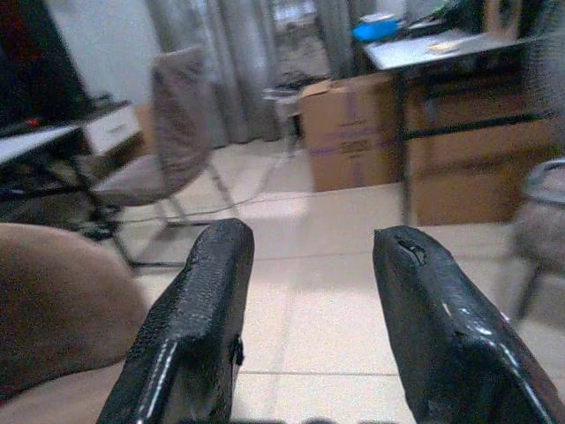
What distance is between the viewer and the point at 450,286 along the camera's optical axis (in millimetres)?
66

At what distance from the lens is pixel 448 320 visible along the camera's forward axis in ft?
0.20

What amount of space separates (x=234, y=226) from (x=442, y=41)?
1.28 metres

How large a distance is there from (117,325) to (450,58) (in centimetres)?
98.2

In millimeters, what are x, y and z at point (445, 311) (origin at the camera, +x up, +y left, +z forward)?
(-17, -28, 62)

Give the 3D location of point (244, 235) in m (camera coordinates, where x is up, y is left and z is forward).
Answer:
(-0.005, 0.010, 0.086)

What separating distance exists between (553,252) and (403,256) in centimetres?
79.2

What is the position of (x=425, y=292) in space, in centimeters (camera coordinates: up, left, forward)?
(-1.5, -2.6, 6.7)

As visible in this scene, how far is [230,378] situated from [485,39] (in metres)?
1.23

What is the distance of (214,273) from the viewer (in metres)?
0.07

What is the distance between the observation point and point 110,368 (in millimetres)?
667

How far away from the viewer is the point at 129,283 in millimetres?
700

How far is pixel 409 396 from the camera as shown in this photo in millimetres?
76

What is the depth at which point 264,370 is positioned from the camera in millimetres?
1006

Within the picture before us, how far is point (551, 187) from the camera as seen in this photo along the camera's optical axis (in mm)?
778

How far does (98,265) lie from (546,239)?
2.818ft

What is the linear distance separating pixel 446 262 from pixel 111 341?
0.72m

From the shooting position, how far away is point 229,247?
0.08 metres
